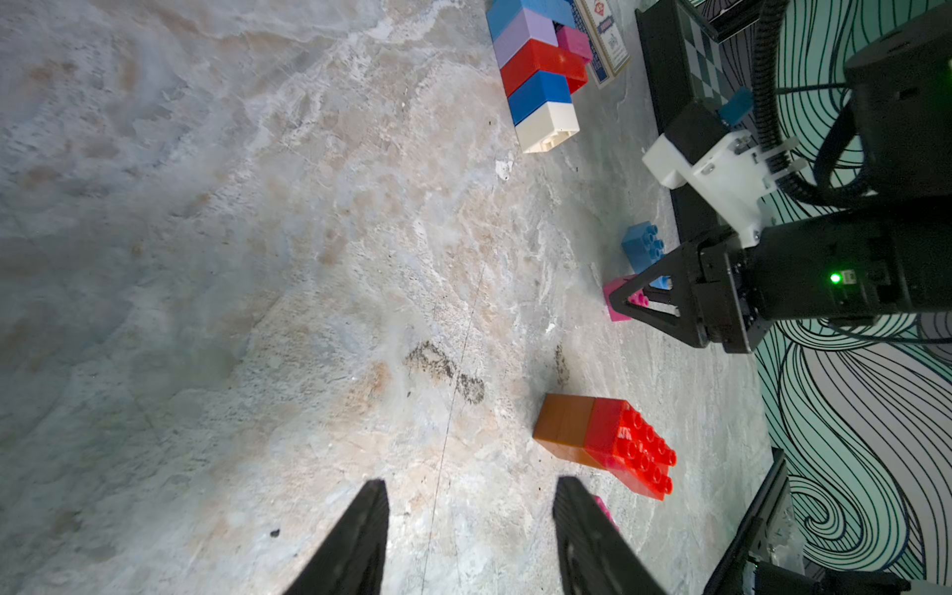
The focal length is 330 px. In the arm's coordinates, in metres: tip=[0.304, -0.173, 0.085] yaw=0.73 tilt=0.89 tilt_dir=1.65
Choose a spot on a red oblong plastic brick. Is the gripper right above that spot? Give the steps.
Red oblong plastic brick: pixel (540, 56)
Going straight down, the gripper lands at: (369, 446)
Gap right in the image ≈ 0.095 m
Gap up in the image ≈ 0.233 m
Image right, in the arm's axes = (cos(yaw), sin(yaw)) = (cos(0.73), sin(0.73)) = (0.745, 0.667)
Image up, in the arm's axes = (-sin(yaw), cos(yaw)) = (-0.667, 0.745)
Move = gap right × image right + gap up × image up = 0.095 × (0.745, 0.667) + 0.233 × (-0.667, 0.745) = (-0.085, 0.237) m
New position = tip + move = (0.304, -0.173) + (-0.085, 0.237) = (0.219, 0.064) m
Length of the move = √((-0.085)² + 0.237²) = 0.252 m
Lined up (within 0.02 m)? 0.252 ≥ 0.02, so no
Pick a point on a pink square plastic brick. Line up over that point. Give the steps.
Pink square plastic brick: pixel (573, 40)
Going straight down, the gripper lands at: (369, 446)
Gap right in the image ≈ 0.135 m
Gap up in the image ≈ 0.271 m
Image right, in the arm's axes = (cos(yaw), sin(yaw)) = (cos(0.73), sin(0.73)) = (0.745, 0.667)
Image up, in the arm's axes = (-sin(yaw), cos(yaw)) = (-0.667, 0.745)
Move = gap right × image right + gap up × image up = 0.135 × (0.745, 0.667) + 0.271 × (-0.667, 0.745) = (-0.080, 0.292) m
New position = tip + move = (0.304, -0.173) + (-0.080, 0.292) = (0.224, 0.119) m
Length of the move = √((-0.080)² + 0.292²) = 0.303 m
Lined up already (within 0.02 m)? 0.303 ≥ 0.02, so no
